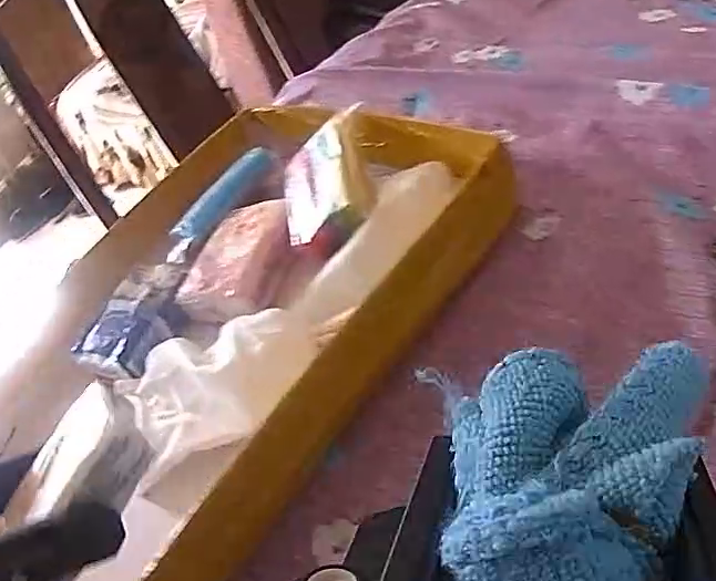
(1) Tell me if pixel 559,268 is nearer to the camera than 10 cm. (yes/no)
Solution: No.
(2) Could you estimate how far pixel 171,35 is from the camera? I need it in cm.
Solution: Roughly 90.3 cm.
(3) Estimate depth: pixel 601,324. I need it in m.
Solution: Roughly 0.271 m.
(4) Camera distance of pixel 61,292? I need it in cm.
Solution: Roughly 41.9 cm.
